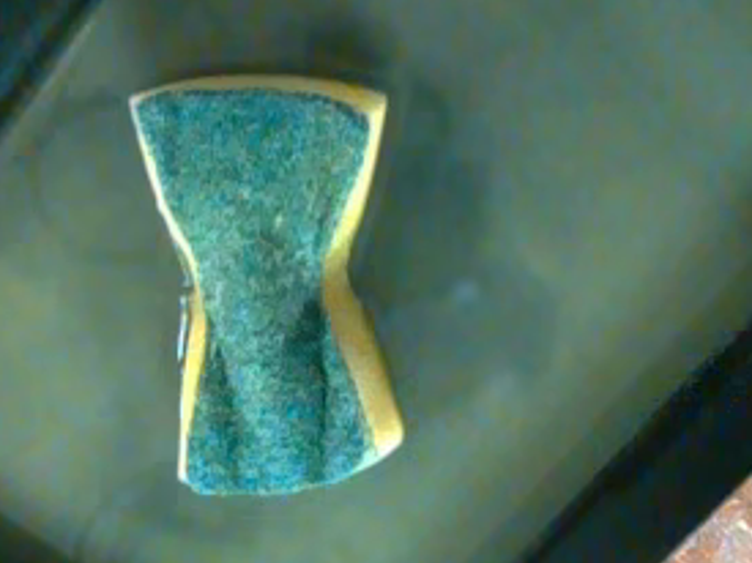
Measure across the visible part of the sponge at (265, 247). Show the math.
Physical size ≈ 9.0 cm
Opposite edges: (256, 77), (280, 492)
Size in pixels = √((280 - 256)² + (492 - 77)²) = 416 px
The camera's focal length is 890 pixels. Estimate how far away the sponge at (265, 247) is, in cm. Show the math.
Distance from the camera = focal length · physical size / size in pixels = 890 · 9.0 / 416 = 19.3 cm
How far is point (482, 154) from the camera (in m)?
0.214
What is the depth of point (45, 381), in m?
0.222
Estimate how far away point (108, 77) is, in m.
0.200
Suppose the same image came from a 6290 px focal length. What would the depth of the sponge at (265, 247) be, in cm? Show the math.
Distance from the camera = focal length · physical size / size in pixels = 6290 · 9.0 / 416 = 136.1 cm
